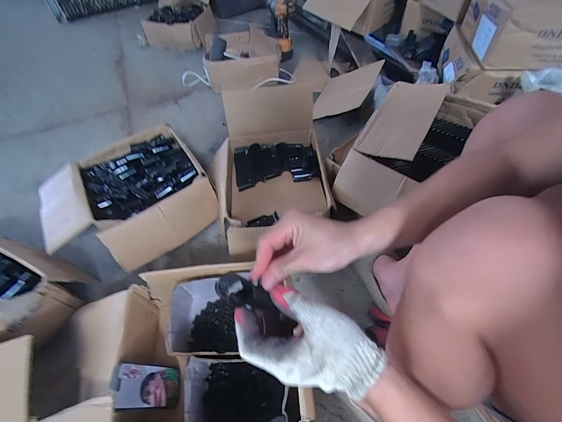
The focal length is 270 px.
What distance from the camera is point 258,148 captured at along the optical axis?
2.880 feet

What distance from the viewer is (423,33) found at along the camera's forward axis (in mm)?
1032

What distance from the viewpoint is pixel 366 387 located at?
0.823ft

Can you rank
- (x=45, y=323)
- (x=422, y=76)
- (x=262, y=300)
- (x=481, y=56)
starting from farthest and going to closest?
(x=422, y=76) > (x=481, y=56) > (x=45, y=323) > (x=262, y=300)

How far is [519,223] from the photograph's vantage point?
226mm

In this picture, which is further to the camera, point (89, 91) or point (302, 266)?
point (89, 91)

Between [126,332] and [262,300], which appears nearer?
[262,300]

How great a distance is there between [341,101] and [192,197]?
0.742 metres

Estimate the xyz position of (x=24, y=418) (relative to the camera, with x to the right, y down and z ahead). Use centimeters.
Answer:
(-40.7, 33.0, 43.4)

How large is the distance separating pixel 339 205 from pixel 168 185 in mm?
485

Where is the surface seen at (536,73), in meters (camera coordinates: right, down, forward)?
(0.634, -0.341, 0.678)

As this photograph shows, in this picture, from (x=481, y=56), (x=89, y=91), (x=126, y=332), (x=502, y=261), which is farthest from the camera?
(x=89, y=91)

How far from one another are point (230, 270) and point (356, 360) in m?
0.386

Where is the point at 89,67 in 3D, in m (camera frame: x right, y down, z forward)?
(-1.010, -0.756, 1.446)

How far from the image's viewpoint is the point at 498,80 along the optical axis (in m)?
0.748

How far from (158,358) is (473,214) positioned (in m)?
0.654

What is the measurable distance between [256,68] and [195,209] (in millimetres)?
788

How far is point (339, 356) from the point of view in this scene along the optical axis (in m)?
0.257

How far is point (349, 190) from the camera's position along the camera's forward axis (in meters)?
0.695

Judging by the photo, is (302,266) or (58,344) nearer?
(302,266)

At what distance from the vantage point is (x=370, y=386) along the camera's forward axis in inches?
9.84

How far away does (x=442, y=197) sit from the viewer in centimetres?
33.3

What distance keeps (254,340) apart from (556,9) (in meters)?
0.958
